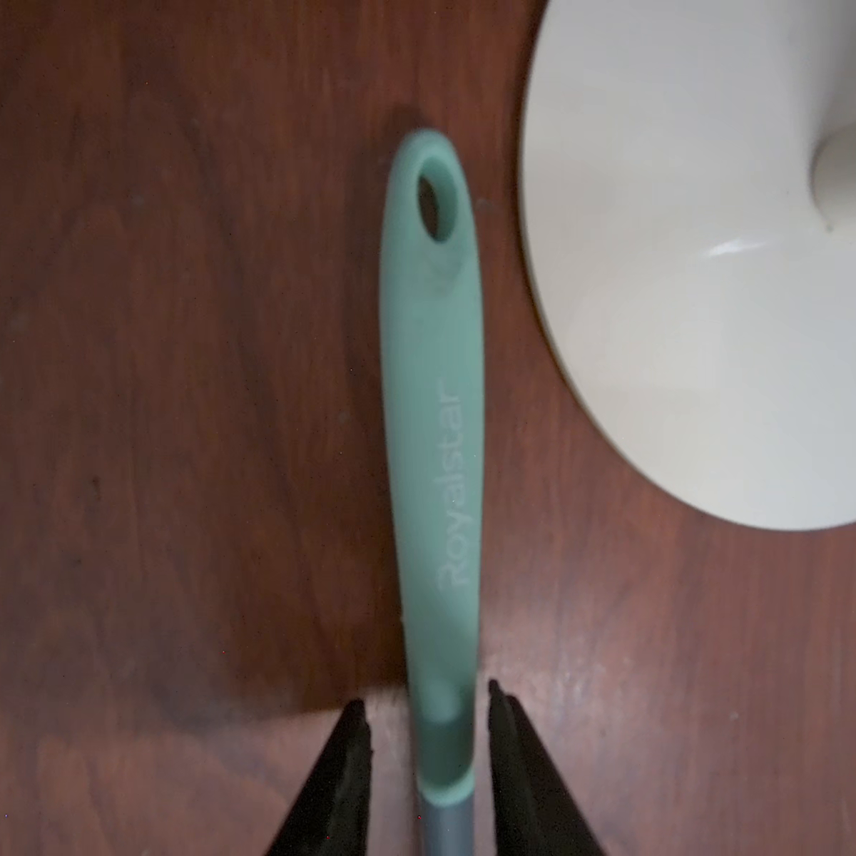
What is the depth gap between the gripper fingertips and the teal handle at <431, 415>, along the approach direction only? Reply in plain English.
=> 0.6 inches along the approach axis.
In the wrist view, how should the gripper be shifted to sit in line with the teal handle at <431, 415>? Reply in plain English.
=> About 0.0 inches to the left and 2.1 inches up.
